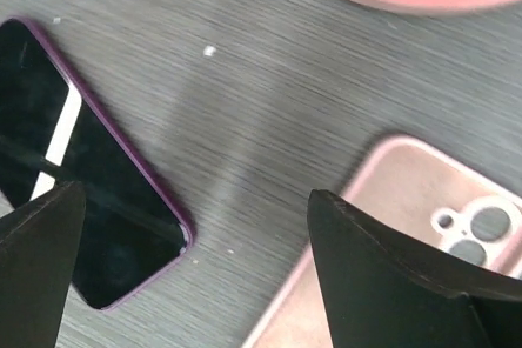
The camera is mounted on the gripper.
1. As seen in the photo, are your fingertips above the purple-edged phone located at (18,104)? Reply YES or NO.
NO.
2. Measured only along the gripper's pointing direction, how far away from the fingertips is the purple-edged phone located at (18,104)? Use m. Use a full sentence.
Measured along the approach axis, the fingertips are short of the purple-edged phone located at (18,104) by 0.082 m.
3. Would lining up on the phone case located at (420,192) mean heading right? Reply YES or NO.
YES
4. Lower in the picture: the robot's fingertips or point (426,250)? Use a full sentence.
In the picture, point (426,250) appears lower than the robot's fingertips.
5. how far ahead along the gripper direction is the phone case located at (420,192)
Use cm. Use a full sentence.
The axial distance from the jaws to the phone case located at (420,192) is 3.2 cm.
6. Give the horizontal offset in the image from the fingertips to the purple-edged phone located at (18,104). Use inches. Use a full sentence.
The side offset from the fingertips to the purple-edged phone located at (18,104) works out to 3.6 in left.
